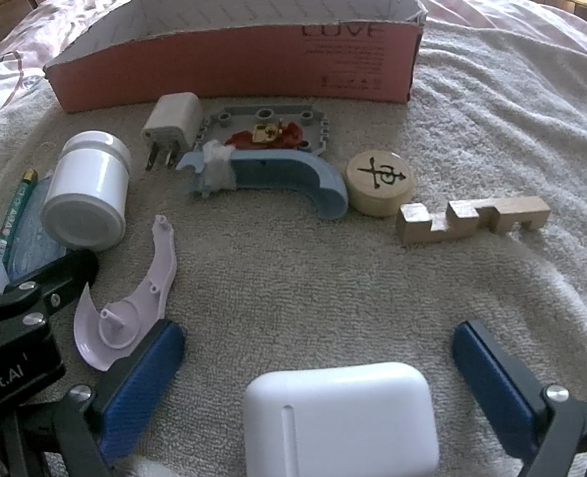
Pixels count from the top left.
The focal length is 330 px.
- which nearer the white case at (x=341, y=436) or the beige towel at (x=516, y=143): white case
- real distance the white case at (x=341, y=436) to the surface at (x=278, y=386) (millimeters): 21
- farther item, the surface at (x=278, y=386) vs the surface at (x=331, y=65): surface at (x=331, y=65)
- the surface at (x=458, y=58) z-depth (millimeters): 218
